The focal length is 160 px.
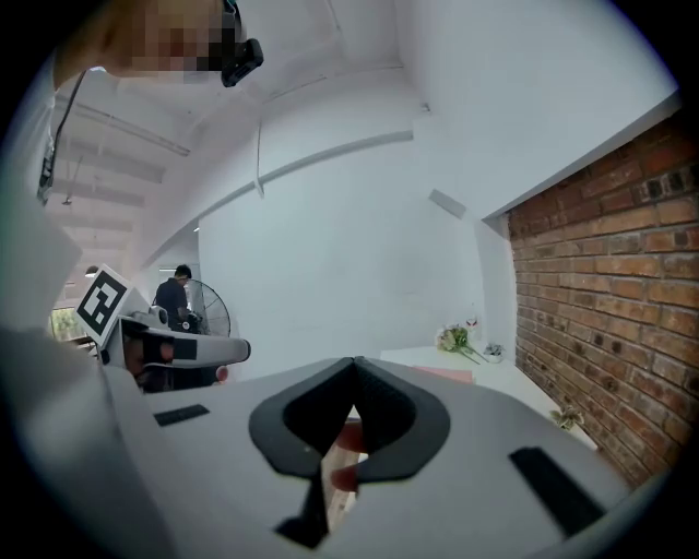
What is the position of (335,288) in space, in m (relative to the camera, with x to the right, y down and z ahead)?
(-0.103, 0.067, 1.089)

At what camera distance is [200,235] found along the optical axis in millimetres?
1454

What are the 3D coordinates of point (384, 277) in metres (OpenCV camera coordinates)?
(0.209, -0.005, 1.010)

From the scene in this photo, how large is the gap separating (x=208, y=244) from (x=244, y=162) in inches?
36.16

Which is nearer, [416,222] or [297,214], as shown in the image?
[416,222]

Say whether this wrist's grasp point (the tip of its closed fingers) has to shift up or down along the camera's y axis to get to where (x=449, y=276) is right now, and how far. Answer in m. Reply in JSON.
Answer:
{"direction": "up", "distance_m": 0.065}

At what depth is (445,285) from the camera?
3.013 feet

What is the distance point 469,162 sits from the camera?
66.2cm

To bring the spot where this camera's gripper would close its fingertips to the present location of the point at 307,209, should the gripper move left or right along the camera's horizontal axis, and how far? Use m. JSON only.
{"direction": "left", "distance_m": 0.309}

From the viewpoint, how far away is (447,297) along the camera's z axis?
3.000ft

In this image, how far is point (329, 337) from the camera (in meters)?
1.11

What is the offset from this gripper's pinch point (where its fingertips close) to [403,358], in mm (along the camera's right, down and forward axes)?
(281, 368, 691)

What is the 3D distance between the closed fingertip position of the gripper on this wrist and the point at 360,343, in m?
1.02

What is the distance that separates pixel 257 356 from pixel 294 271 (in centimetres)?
89.0

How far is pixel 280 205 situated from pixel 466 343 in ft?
5.04

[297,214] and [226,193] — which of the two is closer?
[297,214]

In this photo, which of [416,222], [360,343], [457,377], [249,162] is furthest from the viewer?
[249,162]

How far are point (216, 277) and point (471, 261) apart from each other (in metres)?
2.11

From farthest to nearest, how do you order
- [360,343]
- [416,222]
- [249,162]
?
[249,162]
[360,343]
[416,222]

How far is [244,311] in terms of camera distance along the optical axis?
130.7 cm

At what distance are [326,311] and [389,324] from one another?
43.1 centimetres

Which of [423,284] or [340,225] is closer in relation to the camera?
[423,284]

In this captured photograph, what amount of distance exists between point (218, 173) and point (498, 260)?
8.159 feet

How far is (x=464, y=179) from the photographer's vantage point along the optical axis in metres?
0.78

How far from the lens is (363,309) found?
3.439 ft

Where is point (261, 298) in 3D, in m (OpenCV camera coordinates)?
(-0.733, 0.163, 1.246)

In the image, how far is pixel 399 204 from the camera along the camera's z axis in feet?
3.18
